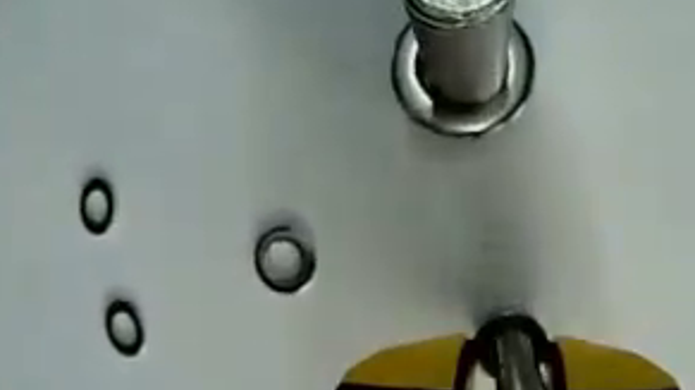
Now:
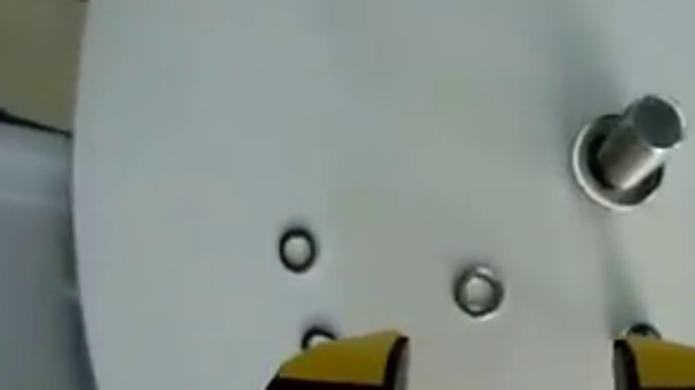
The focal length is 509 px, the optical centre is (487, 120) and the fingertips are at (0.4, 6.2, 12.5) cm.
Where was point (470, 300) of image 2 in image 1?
[272, 270]
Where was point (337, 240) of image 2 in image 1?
[135, 193]
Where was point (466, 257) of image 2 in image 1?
[271, 214]
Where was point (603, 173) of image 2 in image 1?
[435, 85]
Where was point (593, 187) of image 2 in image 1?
[430, 111]
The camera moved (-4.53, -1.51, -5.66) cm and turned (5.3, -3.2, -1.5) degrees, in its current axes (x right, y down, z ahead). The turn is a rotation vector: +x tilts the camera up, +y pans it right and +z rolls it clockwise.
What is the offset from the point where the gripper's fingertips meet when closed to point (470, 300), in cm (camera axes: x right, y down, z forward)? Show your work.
Match in image 1: (272, 270)
Lens distortion: too large to triangulate
Estimated depth ~ 18.4 cm
Right of the camera ~ -0.6 cm
Down from the camera ~ 6.8 cm
From the fingertips = (right, down, depth) - fingertips = (-0.6, 6.8, 18.4) - (0.4, 6.2, 12.5) = (-1.0, 0.6, 5.9) cm
Between the fingers? no
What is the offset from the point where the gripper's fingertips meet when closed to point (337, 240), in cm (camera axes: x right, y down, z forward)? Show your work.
Match in image 1: (135, 193)
Lens distortion: too large to triangulate
Estimated depth ~ 19.2 cm
Right of the camera ~ -6.0 cm
Down from the camera ~ 4.7 cm
From the fingertips = (right, down, depth) - fingertips = (-6.0, 4.7, 19.2) - (0.4, 6.2, 12.5) = (-6.4, -1.5, 6.7) cm
Between the fingers? no
